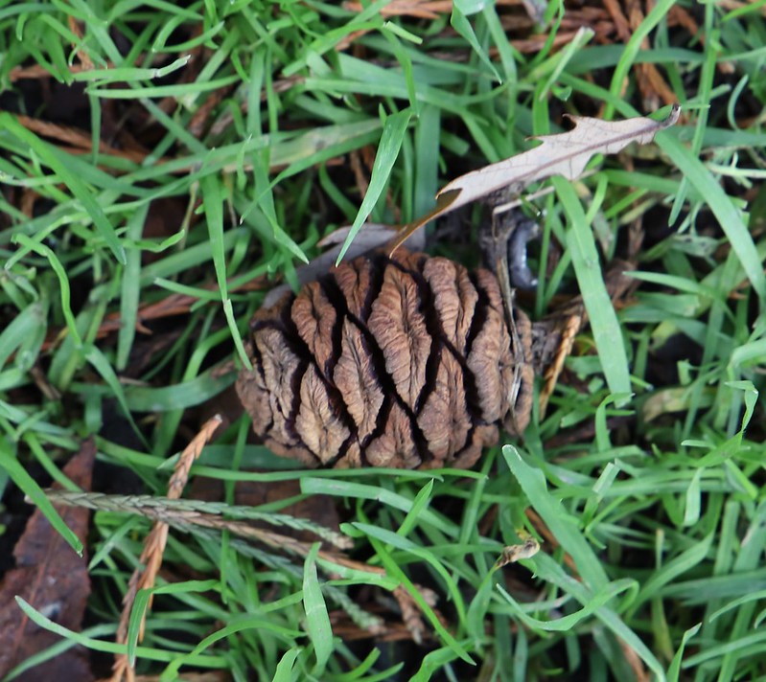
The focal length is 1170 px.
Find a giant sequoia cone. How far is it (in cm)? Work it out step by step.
Location: (389, 367)
Edges: (237, 381), (527, 352)
Size in pixels = sqrt((527 - 237)^2 + (381 - 352)^2) = 291 px
Physical size: about 5.6 cm
Depth = focal length * physical size / size in pixels = 1170 * 5.6 / 291 = 22.5 cm
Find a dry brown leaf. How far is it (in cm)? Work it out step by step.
Location: (545, 162)
Edges: (395, 242), (680, 107)
Size in pixels = sqrt((680 - 395)^2 + (242 - 107)^2) = 315 px
Physical size: about 6.3 cm
Depth = focal length * physical size / size in pixels = 1170 * 6.3 / 315 = 23.4 cm
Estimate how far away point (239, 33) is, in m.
0.245
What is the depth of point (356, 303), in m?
0.224
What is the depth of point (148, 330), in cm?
25.1
